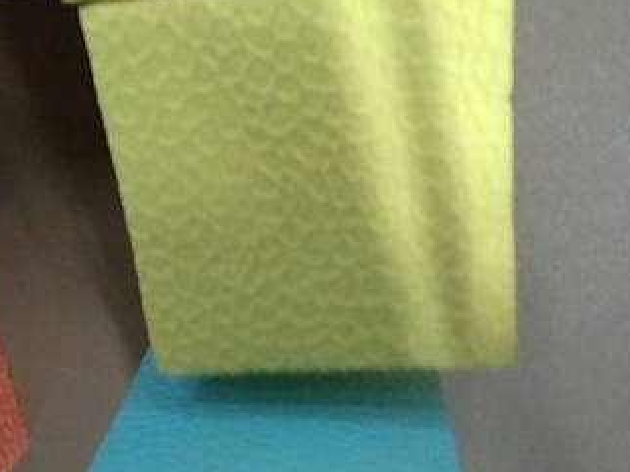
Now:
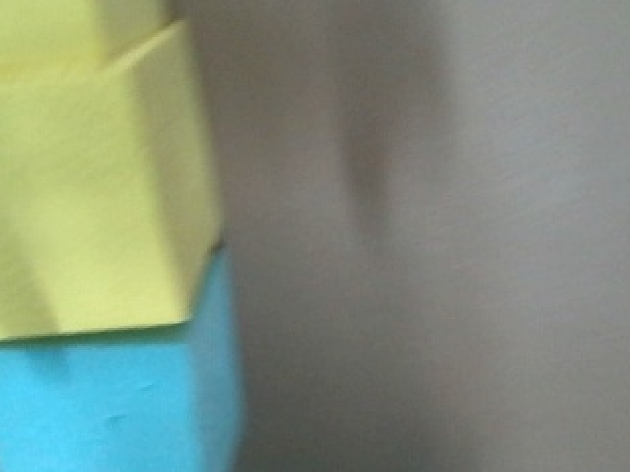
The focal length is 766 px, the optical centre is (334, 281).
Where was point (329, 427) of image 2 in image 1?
out of view
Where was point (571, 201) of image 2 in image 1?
out of view
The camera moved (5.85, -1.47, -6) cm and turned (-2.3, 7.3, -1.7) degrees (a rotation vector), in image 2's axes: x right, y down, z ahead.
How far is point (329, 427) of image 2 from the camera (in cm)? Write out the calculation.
Same point in image 1: out of view, so can't triangulate
Estimated depth ≈ 26.3 cm
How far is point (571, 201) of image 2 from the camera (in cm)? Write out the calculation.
Same point in image 1: out of view, so can't triangulate
Estimated depth ≈ 22.5 cm
